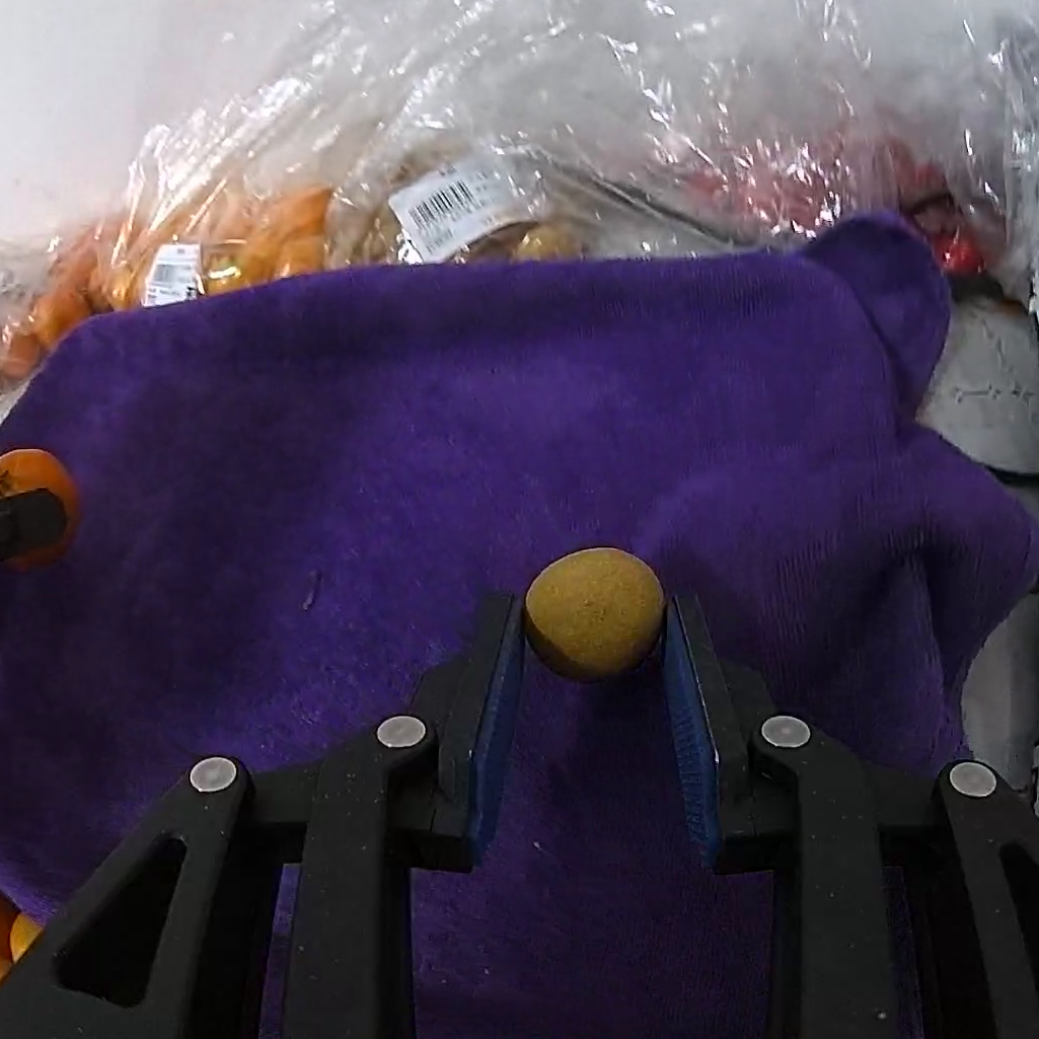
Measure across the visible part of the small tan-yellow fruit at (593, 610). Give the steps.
Actual size ~ 2.4 cm
Edges: (575, 553), (615, 675)
Size in the image = sqrt((615 - 575)**2 + (675 - 553)**2) = 128 px
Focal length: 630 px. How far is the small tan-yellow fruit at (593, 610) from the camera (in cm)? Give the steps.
Depth = focal length * actual size / size in the image = 630 * 2.4 / 128 = 11.8 cm
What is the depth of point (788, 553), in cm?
11.7
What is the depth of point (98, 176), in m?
0.30
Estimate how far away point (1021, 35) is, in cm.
11.3
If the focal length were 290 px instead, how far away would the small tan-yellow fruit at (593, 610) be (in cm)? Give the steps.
Depth = focal length * actual size / size in the image = 290 * 2.4 / 128 = 5.4 cm
